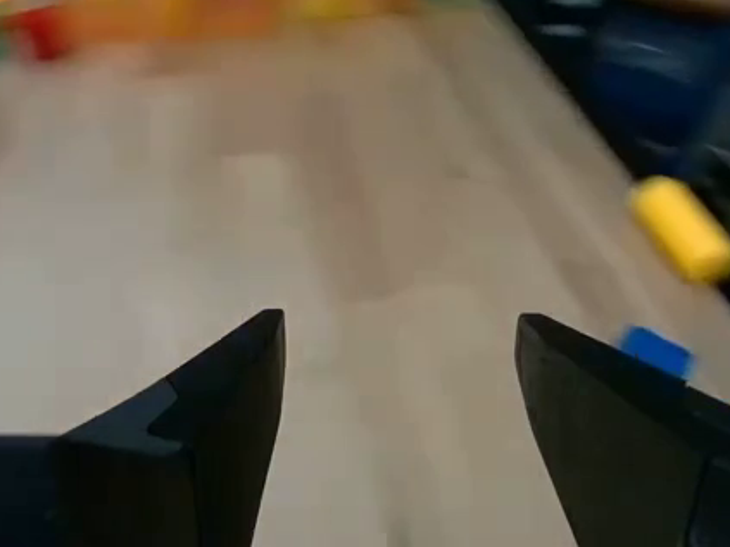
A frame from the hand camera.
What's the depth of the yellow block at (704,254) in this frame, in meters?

0.318

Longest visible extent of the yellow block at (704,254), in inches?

2.9

